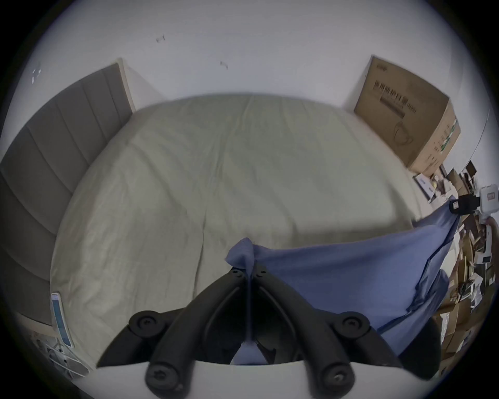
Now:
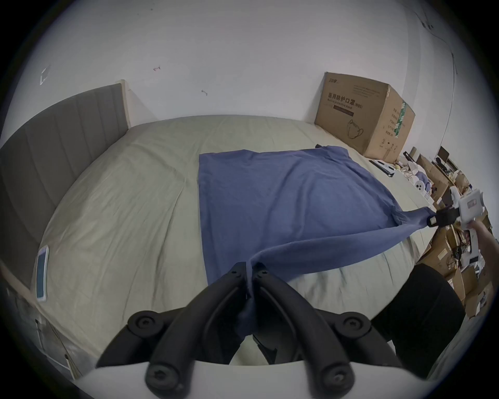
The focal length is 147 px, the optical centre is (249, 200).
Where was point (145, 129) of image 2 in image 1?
[151, 115]
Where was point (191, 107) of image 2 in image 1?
[208, 84]
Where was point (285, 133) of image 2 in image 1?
[329, 132]
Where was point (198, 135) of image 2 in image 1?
[217, 130]
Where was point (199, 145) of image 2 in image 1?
[219, 151]
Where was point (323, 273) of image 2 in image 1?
hidden
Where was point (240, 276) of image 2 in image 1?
on the gripper
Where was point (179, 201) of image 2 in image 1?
[197, 275]
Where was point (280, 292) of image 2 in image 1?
on the gripper
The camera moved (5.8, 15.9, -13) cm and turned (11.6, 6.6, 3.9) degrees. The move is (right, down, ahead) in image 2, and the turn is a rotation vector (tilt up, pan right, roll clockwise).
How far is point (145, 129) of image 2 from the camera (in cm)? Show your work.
In image 1: (151, 115)
Lens distortion: too large to triangulate
Depth by eye: about 67.8 cm
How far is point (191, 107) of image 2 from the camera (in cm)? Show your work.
In image 1: (208, 84)
Lens distortion: too large to triangulate
Depth by eye: about 85.2 cm
